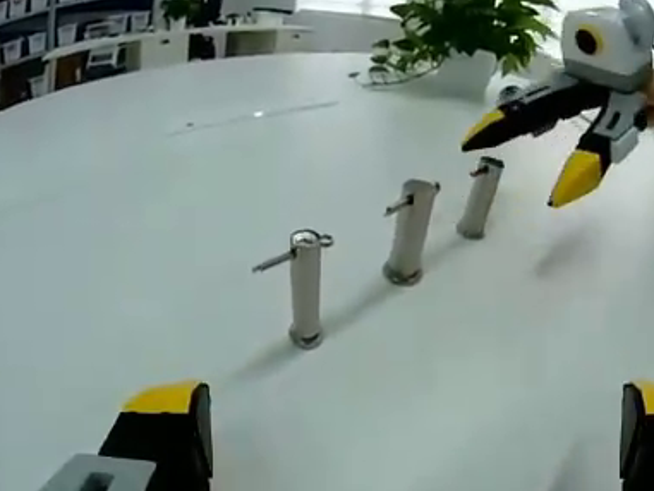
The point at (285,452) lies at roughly 136 millimeters from the camera.
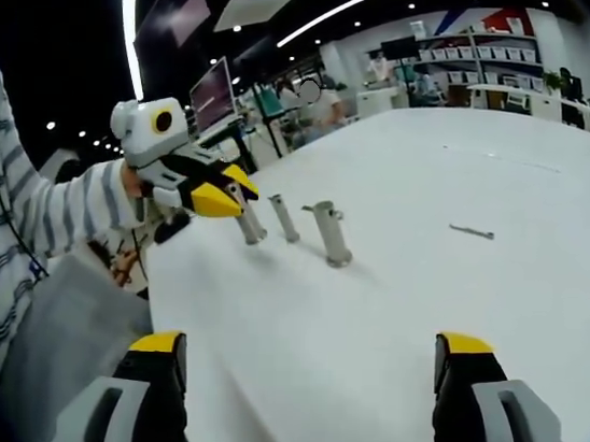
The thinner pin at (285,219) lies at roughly 272 millimeters from the camera.
